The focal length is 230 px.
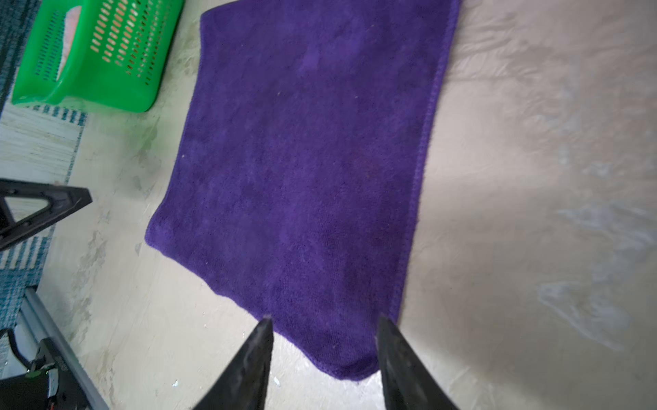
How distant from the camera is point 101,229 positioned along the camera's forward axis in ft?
1.23

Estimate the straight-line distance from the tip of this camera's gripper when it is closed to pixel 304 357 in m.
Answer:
0.09

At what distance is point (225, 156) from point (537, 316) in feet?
0.83

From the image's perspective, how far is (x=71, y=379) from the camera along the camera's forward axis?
0.33m

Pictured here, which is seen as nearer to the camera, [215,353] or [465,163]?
[465,163]

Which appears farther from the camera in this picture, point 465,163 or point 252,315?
point 252,315

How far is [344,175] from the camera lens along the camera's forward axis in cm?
16.4

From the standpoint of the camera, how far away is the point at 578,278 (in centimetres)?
10.7

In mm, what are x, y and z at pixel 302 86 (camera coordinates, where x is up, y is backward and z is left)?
(93, -198, 19)

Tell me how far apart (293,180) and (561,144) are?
161 millimetres

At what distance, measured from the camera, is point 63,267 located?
1.405 feet

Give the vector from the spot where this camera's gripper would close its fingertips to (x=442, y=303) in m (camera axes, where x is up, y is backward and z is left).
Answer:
(-0.004, -0.037, -0.068)

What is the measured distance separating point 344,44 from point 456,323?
7.76 inches

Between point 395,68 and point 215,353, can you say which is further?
point 215,353

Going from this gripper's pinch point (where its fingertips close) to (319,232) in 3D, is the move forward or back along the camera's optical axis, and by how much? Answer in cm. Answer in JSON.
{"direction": "forward", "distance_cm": 7.1}

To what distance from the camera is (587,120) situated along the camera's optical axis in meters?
0.11

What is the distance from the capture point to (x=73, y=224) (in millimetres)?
441

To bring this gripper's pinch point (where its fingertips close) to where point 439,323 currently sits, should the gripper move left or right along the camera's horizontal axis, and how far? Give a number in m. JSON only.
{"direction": "right", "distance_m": 0.066}

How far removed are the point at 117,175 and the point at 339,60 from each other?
1.325 feet

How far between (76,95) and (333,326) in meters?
0.39

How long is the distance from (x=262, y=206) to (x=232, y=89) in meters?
0.13

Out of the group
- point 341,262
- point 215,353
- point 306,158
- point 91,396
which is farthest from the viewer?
point 91,396

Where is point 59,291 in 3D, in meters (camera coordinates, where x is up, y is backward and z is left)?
(-0.152, -0.417, 0.481)

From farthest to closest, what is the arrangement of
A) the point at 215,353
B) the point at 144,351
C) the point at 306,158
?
the point at 144,351 → the point at 215,353 → the point at 306,158

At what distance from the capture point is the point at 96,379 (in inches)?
11.89

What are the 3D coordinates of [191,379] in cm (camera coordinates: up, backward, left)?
(-15.7, -21.8, 12.6)

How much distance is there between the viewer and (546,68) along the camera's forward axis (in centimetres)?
12.6
